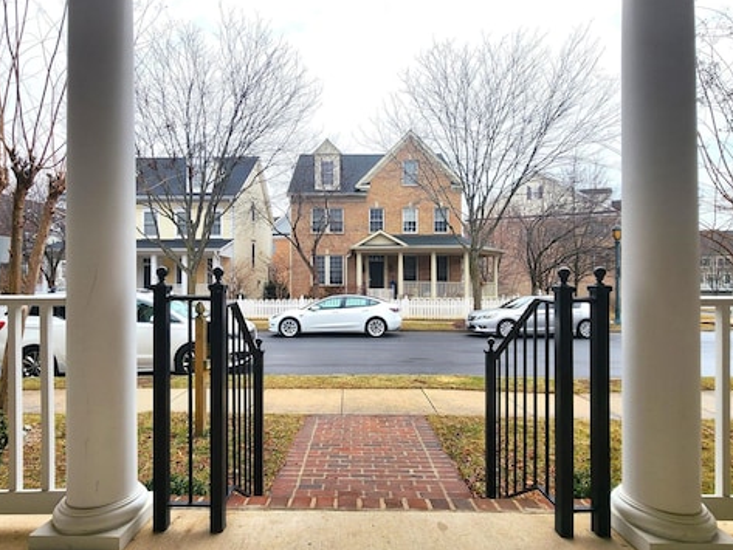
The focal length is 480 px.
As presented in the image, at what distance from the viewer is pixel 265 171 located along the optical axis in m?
12.4

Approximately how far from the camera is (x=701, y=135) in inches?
170

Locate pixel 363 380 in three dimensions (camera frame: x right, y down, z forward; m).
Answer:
(-0.06, 1.48, 6.78)

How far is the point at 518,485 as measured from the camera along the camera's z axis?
3301mm

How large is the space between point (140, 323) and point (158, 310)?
17.9ft

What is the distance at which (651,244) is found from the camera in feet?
6.95

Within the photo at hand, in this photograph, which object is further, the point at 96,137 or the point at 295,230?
the point at 295,230

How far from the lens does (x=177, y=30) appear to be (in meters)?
9.17

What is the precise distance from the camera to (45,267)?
17.7 meters

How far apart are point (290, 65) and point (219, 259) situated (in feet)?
29.3

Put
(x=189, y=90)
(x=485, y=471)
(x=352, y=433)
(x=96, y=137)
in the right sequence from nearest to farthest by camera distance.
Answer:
(x=96, y=137) < (x=485, y=471) < (x=352, y=433) < (x=189, y=90)

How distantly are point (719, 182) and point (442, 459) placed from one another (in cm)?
345

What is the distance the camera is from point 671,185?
82.3 inches

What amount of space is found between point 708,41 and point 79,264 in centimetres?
507

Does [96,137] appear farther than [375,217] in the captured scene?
No

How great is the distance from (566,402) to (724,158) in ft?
11.2

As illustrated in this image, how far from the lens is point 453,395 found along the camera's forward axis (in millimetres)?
5951

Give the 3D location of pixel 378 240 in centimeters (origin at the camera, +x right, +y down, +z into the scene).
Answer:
(48, -142, 2024)

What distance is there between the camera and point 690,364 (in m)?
2.10

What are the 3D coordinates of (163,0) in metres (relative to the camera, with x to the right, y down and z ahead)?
(-1.94, -2.61, 4.55)

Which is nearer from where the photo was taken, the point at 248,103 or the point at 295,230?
the point at 248,103

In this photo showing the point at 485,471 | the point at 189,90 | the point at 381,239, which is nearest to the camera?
the point at 485,471

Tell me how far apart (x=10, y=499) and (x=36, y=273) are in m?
2.38
